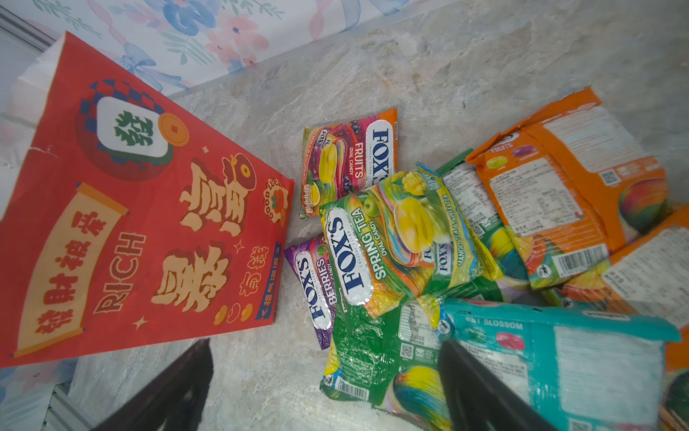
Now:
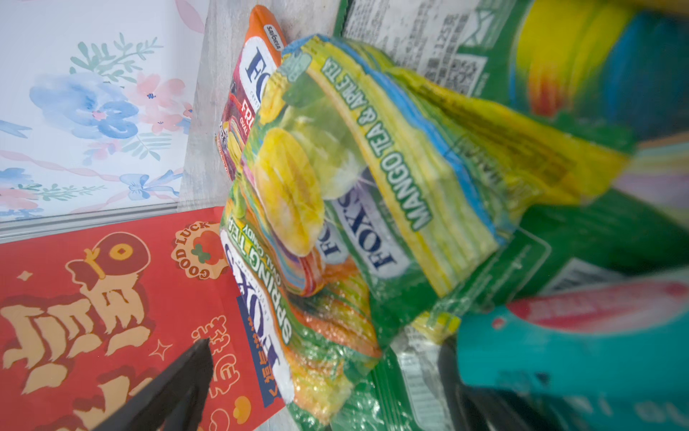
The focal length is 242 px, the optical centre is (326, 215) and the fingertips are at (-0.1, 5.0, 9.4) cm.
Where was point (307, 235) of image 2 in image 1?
[419, 247]
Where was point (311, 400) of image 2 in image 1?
[373, 306]
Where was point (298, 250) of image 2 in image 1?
[412, 249]
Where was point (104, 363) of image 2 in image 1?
[216, 234]
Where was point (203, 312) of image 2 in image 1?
[262, 239]
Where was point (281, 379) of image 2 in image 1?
[359, 294]
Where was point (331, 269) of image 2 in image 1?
[423, 262]
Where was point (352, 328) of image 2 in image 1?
[417, 284]
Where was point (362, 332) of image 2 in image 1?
[419, 287]
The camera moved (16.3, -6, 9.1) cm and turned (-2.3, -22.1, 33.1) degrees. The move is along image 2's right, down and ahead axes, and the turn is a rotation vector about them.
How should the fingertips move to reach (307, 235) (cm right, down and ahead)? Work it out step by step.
In image 1: (419, 247)
Lens distortion: small
Without the rotation = (419, 247) rotated by (2.3, 22.1, -33.1) degrees = (547, 142)
Parallax in x = 547 - 307 = 240 px
Pixels from centre = 547 - 326 = 221 px
Depth = (focal length · move right - pixels from centre · move ahead) / parallax = (242 · 16.3 - 221 · 9.1) / 240 = (3944.6 - 2011.1) / 240 = 1933.5 / 240 = 8.1 cm
Right of the camera = (x - centre x) · depth / focal length = (307 - 326) · 8.1 / 242 = -0.6 cm
Down from the camera = (y - centre y) · depth / focal length = (235 - 215) · 8.1 / 242 = 0.7 cm
Offset = (right, down, depth) - fingertips = (-0.6, 0.7, 8.1) - (-0.1, 5.0, 9.4) = (-0.5, -4.3, -1.3) cm
Between the fingers? no
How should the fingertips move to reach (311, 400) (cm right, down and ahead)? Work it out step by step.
In image 1: (373, 306)
Lens distortion: small
Without the rotation = (373, 306) rotated by (2.3, 22.1, -33.1) degrees = (529, 235)
Parallax in x = 529 - 311 = 218 px
Pixels from centre = 529 - 326 = 203 px
Depth = (focal length · move right - pixels from centre · move ahead) / parallax = (242 · 16.3 - 203 · 9.1) / 218 = (3944.6 - 1847.3) / 218 = 2097.3 / 218 = 9.6 cm
Right of the camera ≈ -0.6 cm
Down from the camera ≈ 6.9 cm
Offset = (right, down, depth) - fingertips = (-0.6, 6.9, 9.6) - (-0.1, 5.0, 9.4) = (-0.5, 1.9, 0.2) cm
Between the fingers? maybe
